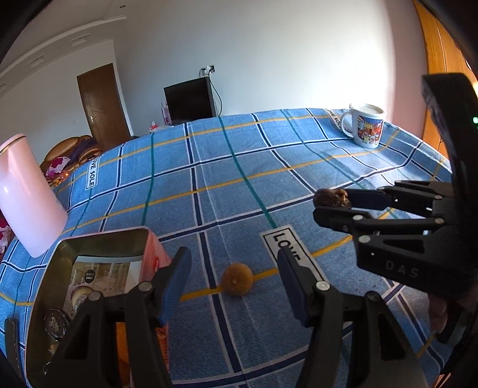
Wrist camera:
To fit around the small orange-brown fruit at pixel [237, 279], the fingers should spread 25 millimeters.
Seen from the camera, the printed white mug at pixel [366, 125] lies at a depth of 307 millimeters.
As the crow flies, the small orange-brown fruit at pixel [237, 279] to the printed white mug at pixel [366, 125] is 419 millimeters.
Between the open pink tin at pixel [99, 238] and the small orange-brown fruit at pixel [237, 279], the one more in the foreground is the small orange-brown fruit.
